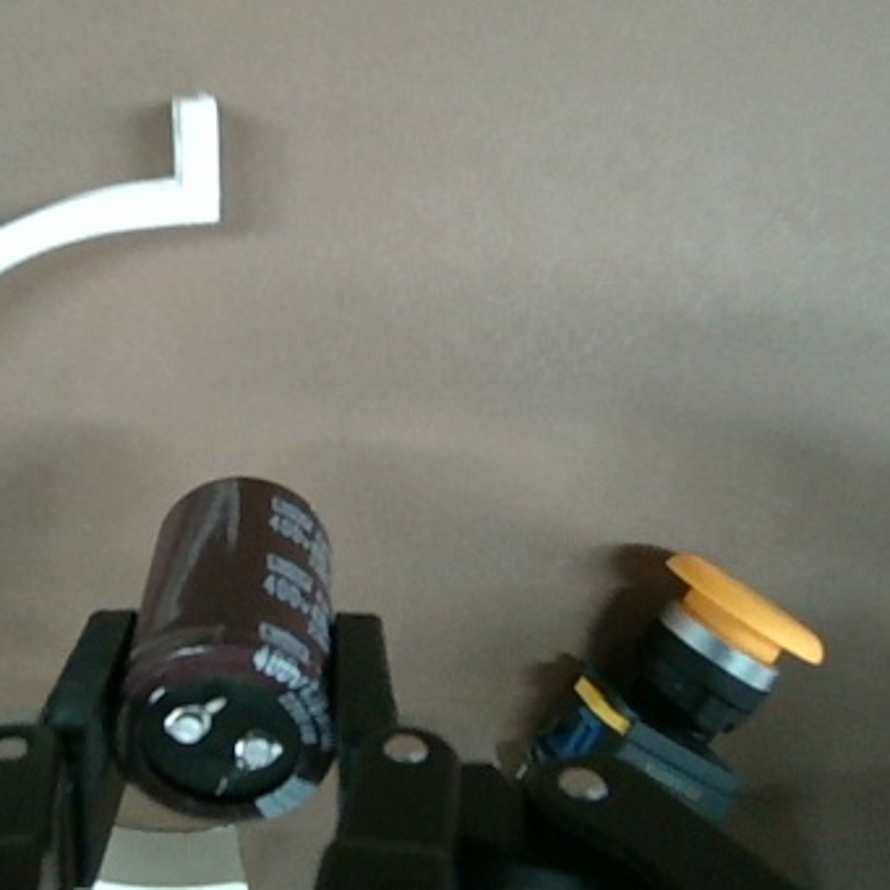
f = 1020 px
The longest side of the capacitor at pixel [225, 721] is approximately 5 cm.
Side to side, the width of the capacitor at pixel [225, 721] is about 3 cm.
